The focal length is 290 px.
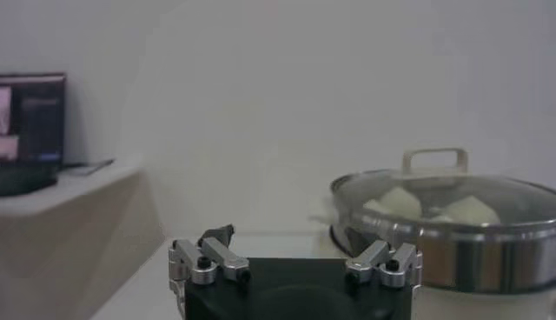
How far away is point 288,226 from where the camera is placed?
2.580 feet

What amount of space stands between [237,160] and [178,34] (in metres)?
0.362

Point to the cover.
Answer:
[452,187]

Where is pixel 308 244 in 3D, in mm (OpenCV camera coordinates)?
(74, 210, 719)

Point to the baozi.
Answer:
(473, 209)

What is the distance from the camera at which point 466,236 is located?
295 millimetres

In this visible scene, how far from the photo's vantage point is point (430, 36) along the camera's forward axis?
698 mm

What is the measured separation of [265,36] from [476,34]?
51.8 cm

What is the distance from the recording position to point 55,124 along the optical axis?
74.1cm

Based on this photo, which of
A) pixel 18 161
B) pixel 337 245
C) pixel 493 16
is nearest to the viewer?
pixel 337 245

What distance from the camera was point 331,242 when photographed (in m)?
0.435

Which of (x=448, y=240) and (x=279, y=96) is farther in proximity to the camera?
(x=279, y=96)

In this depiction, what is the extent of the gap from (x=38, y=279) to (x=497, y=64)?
4.643 ft

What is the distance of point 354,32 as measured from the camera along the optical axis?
2.329ft

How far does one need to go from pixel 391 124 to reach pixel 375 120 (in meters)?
0.042

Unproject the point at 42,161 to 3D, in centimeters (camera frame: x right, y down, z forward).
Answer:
(-61.8, 0.0, 73.7)

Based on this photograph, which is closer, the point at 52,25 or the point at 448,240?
the point at 448,240

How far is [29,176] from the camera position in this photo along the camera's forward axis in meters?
0.535

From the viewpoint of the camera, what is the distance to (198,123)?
2.517 ft
